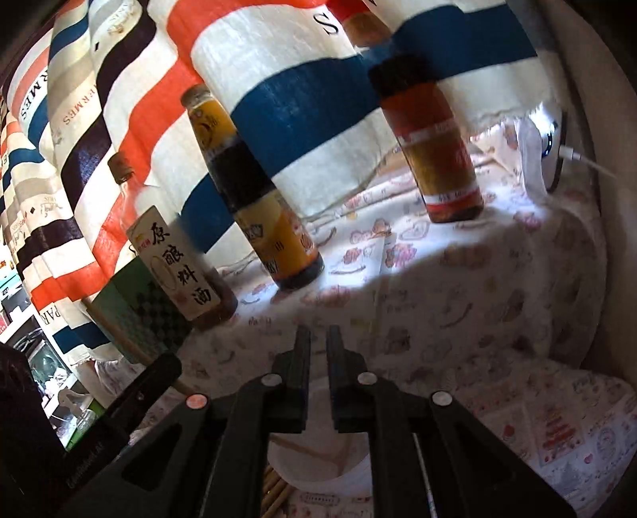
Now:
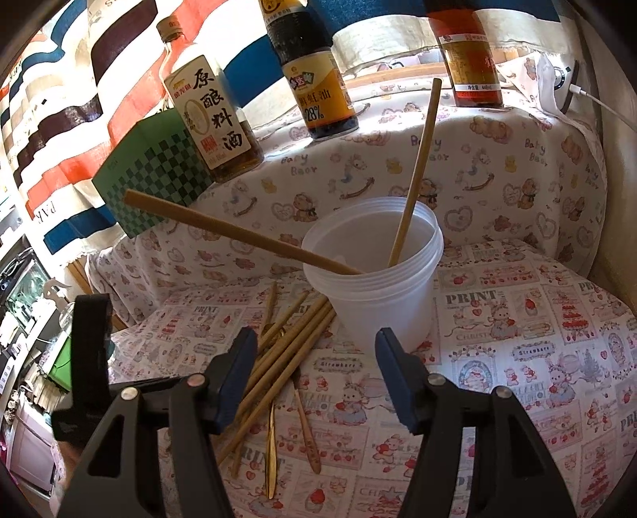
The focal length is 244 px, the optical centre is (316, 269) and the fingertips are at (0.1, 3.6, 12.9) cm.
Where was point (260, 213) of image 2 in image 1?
[241, 363]
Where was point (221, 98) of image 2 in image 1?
[180, 254]
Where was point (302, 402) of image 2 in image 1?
out of view
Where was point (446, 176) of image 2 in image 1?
[416, 322]
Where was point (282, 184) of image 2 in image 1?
[253, 345]
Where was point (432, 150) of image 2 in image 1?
[398, 302]
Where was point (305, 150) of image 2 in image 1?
[270, 309]
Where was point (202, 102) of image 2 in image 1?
[164, 259]
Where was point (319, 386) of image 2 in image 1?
[304, 514]
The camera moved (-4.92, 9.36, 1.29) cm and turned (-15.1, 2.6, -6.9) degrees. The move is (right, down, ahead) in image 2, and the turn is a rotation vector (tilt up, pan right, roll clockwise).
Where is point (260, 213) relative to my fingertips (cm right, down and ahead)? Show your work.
Same point in image 1: (241, 363)
Lens distortion: too large to triangulate
Depth by eye ≈ 27.6 cm
Right of the camera ≈ -6.6 cm
Down from the camera ≈ -6.5 cm
Offset = (right, down, depth) − fingertips = (-6.6, -6.5, 27.6) − (0.1, 3.6, 12.9) = (-6.7, -10.1, 14.7) cm
Between the fingers? no
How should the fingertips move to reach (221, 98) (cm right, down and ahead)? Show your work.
Same point in image 1: (180, 254)
Lens distortion: too large to triangulate
Depth by eye ≈ 20.8 cm
Right of the camera ≈ -10.7 cm
Down from the camera ≈ -19.0 cm
Offset = (right, down, depth) − fingertips = (-10.7, -19.0, 20.8) − (0.1, 3.6, 12.9) = (-10.8, -22.6, 7.9) cm
Between the fingers? no
